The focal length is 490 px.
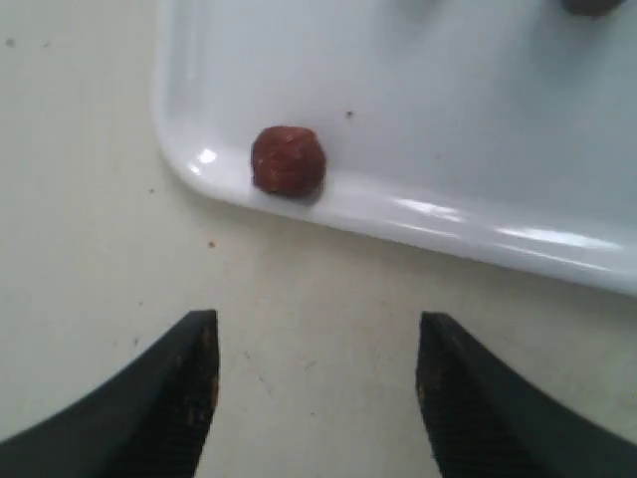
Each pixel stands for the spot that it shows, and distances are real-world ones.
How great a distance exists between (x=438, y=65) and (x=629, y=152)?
0.220 ft

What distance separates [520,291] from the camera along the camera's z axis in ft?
0.598

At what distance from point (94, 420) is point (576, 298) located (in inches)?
6.46

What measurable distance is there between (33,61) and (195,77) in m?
0.083

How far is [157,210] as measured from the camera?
0.220 m

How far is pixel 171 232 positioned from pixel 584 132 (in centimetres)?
16.7

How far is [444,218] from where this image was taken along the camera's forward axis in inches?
6.96

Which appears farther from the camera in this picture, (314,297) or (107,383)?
(314,297)

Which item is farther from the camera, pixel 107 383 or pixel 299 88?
pixel 299 88

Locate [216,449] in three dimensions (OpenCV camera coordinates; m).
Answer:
(-0.051, 0.118, 0.251)

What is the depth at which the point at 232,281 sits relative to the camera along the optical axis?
21.9cm

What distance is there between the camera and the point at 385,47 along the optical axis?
6.72 inches

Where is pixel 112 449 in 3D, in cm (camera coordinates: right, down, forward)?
(-2.6, 3.0, 6.3)

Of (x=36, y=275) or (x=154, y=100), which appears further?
(x=36, y=275)

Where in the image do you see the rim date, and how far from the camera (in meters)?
(287, 160), 0.170 meters

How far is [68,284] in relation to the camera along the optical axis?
24.8 centimetres

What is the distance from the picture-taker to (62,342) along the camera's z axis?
26.2cm

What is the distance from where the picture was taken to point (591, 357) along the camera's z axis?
182 mm
